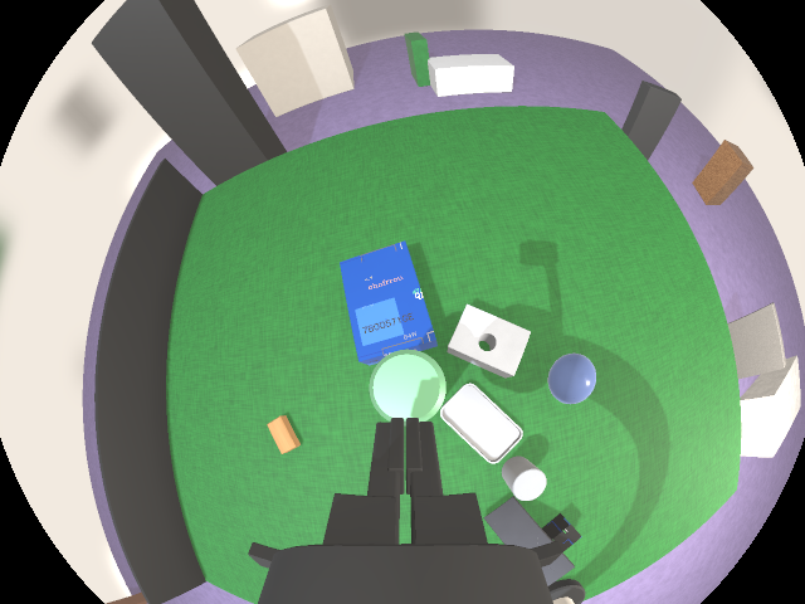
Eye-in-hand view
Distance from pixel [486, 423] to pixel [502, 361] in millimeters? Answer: 79
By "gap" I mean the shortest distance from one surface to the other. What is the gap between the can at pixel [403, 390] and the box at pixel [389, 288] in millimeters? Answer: 17
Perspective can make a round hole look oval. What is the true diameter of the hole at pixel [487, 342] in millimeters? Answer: 19
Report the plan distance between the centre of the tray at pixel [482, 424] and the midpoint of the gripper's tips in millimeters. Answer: 64
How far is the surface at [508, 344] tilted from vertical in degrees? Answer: 90
